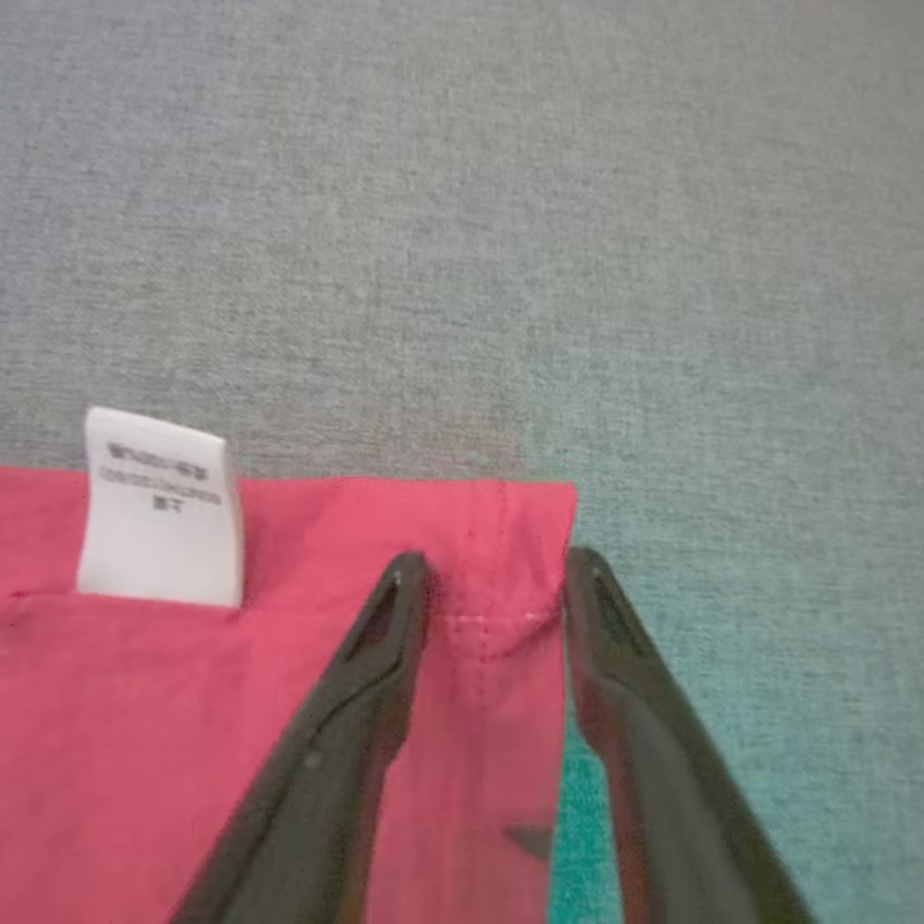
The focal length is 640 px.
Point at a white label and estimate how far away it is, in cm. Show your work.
Position in the image: (158, 506)
Opposite edges: (88, 503), (240, 511)
Span in the image = sqrt((240 - 88)^2 + (511 - 503)^2) = 152 px
True span ≈ 2.6 cm
Distance from the camera = focal length * true span / span in the image = 640 * 2.6 / 152 = 10.9 cm
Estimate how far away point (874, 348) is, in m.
0.161
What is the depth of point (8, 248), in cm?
14.6
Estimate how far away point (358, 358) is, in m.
0.145
